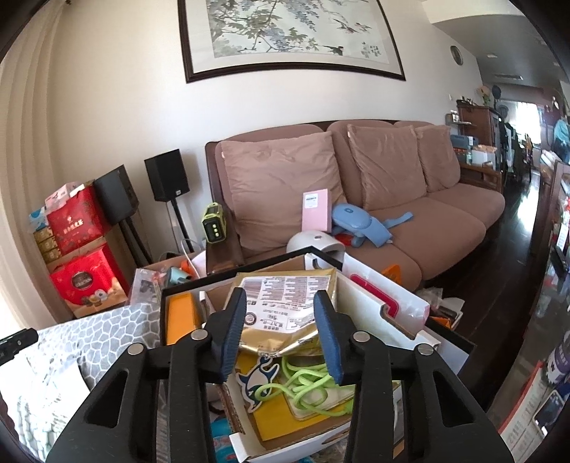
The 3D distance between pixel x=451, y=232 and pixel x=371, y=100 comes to 111.6 cm.
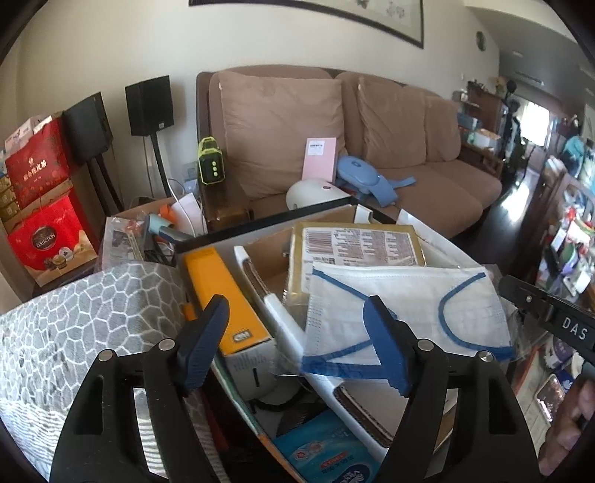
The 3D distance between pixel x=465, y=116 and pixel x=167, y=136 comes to 259.9 cm.
